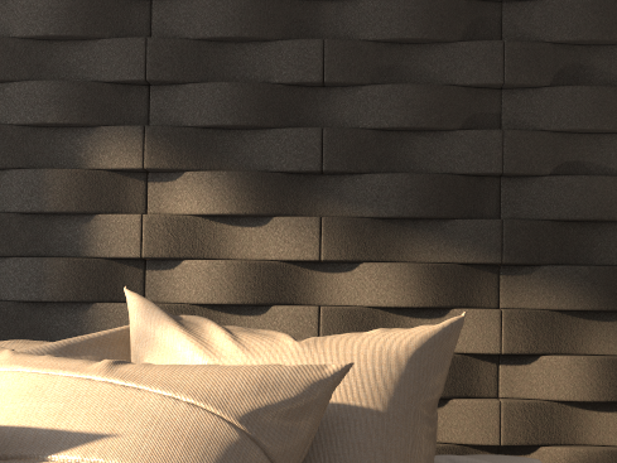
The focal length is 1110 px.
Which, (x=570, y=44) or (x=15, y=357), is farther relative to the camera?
(x=570, y=44)

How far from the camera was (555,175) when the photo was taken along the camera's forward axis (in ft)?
8.04

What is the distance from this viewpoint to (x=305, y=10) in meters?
2.53

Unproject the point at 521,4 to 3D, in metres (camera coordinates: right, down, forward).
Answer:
(0.48, -0.51, 2.50)

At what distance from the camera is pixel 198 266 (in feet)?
8.14

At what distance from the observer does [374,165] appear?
248 centimetres

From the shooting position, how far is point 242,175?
2.47 metres

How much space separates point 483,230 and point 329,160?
0.37m

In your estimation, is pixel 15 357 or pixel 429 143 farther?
pixel 429 143

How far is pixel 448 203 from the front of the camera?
8.07ft

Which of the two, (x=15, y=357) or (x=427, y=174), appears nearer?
(x=15, y=357)

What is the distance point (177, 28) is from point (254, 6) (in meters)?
0.19

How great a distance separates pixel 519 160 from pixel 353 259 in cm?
43

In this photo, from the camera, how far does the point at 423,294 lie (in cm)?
244

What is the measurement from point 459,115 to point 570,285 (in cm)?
45

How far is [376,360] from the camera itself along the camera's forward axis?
187cm

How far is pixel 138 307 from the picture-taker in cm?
202

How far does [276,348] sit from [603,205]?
3.03 ft

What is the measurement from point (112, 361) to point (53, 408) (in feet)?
0.44

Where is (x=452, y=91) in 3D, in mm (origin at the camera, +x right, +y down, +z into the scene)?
(322, -313, 2478)

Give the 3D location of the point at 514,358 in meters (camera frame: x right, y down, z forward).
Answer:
(0.46, 0.28, 2.46)
